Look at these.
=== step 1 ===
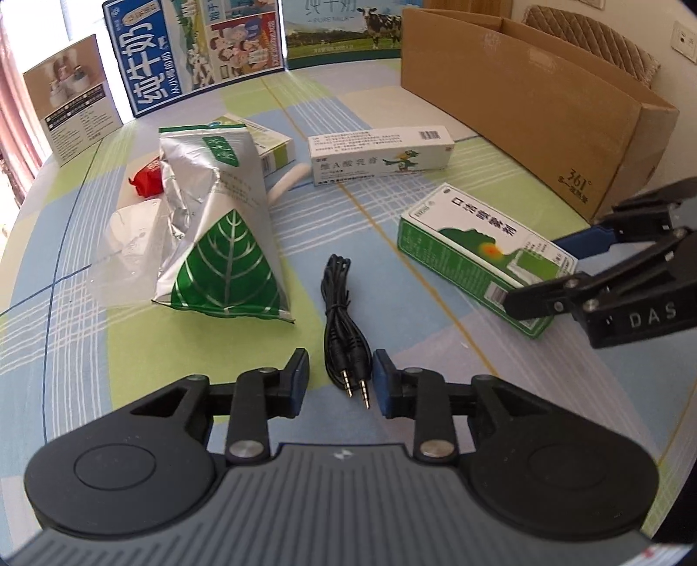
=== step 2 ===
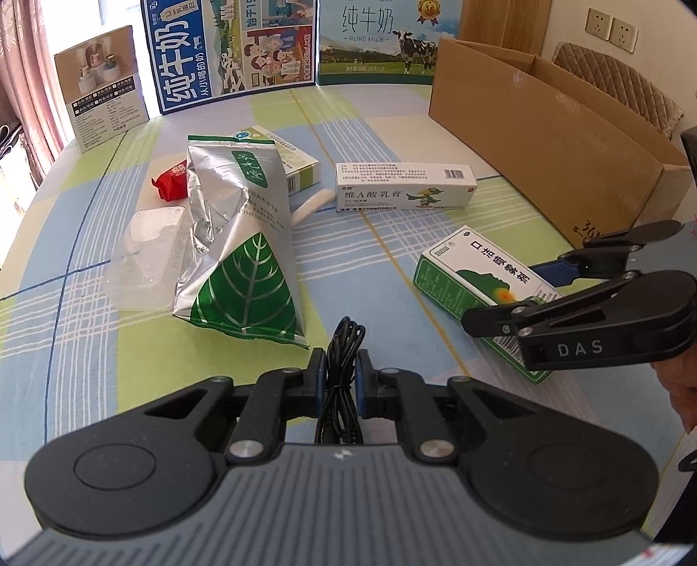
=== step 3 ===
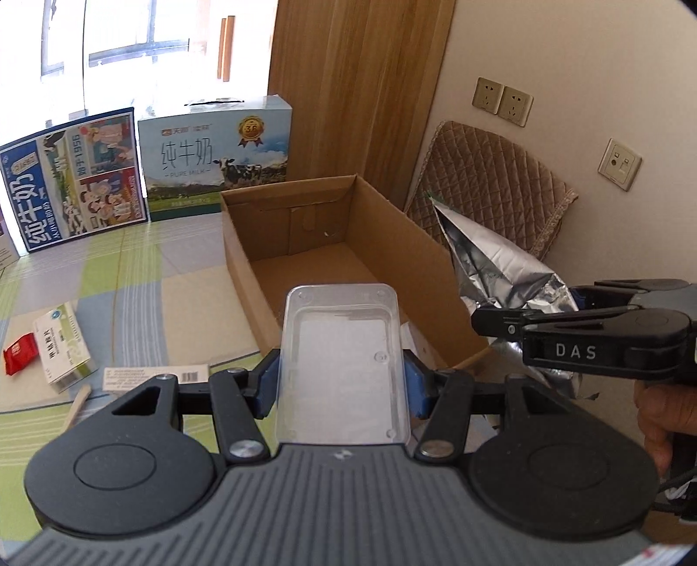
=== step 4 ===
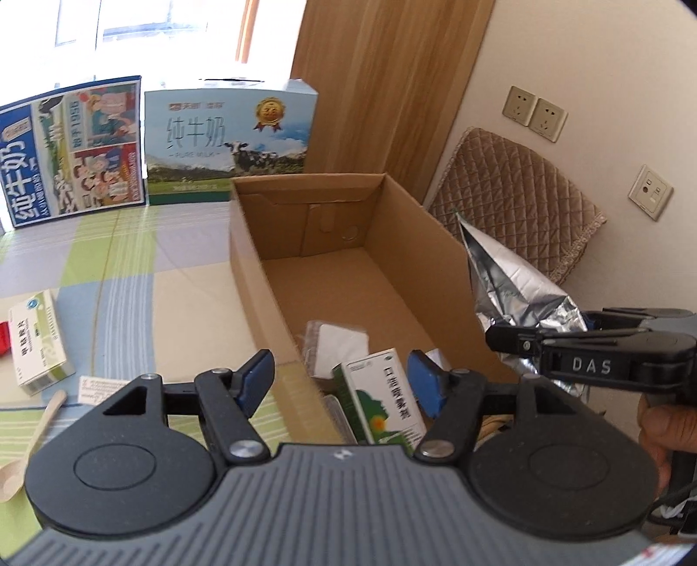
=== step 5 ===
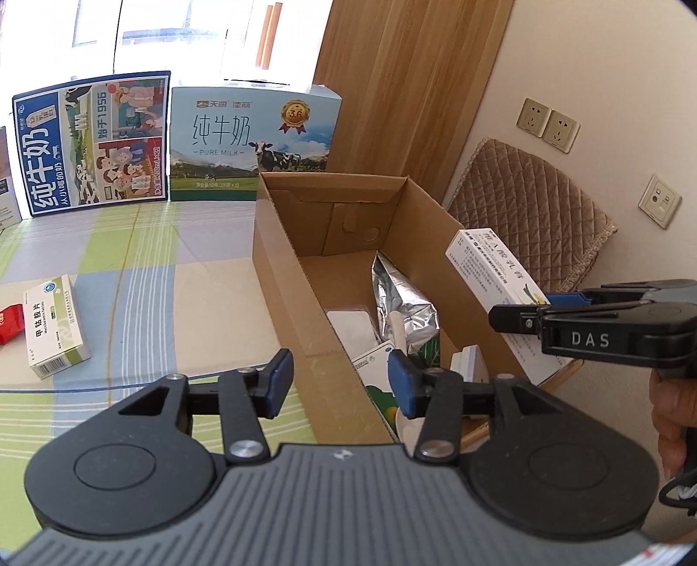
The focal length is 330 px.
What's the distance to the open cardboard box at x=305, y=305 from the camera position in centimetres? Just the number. 23.6
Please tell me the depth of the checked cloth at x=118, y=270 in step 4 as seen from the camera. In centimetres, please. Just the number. 36.1
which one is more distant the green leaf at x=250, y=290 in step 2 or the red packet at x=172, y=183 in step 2 red packet
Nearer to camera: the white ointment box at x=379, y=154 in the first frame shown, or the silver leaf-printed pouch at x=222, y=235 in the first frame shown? silver leaf-printed pouch
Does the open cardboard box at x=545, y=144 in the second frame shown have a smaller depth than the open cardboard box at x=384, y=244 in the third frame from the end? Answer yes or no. yes
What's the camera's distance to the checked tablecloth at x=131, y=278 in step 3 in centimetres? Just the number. 42.3
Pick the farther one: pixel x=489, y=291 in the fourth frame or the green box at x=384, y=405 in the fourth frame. green box at x=384, y=405 in the fourth frame
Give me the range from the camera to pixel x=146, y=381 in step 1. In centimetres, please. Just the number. 16.5
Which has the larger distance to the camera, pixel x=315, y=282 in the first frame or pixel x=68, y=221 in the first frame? pixel x=68, y=221 in the first frame
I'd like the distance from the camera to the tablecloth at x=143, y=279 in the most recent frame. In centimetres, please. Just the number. 35.4
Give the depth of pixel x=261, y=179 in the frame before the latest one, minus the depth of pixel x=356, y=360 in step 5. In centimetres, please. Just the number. 7.8
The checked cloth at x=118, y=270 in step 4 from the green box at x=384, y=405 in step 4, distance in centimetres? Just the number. 37.0
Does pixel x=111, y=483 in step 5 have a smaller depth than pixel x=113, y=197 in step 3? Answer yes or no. yes
